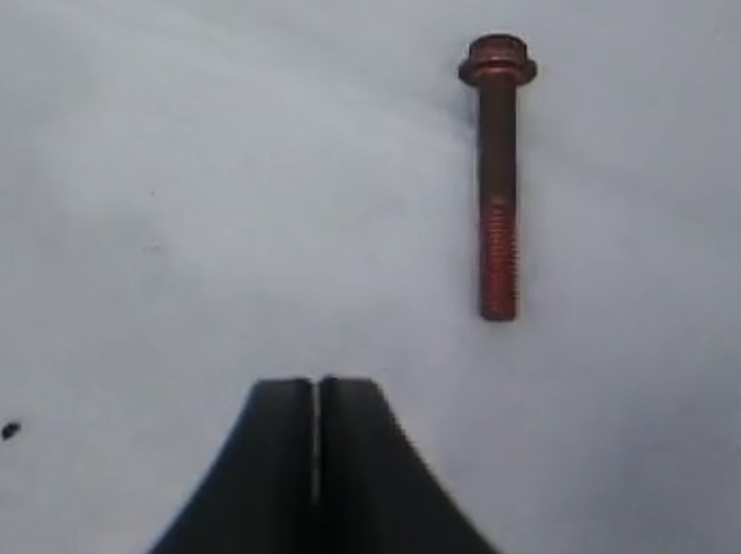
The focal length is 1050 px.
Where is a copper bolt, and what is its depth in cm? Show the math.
Position in the image: (495, 183)
Endpoints: (497, 35), (497, 321)
Span in pixels = 321 − 35 = 286 px
Actual span ≈ 7.8 cm
Distance = focal length × actual span ÷ span in pixels = 1050 × 7.8 ÷ 286 = 28.6 cm
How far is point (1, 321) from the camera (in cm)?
26.3
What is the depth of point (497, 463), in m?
0.26
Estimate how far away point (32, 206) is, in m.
0.27
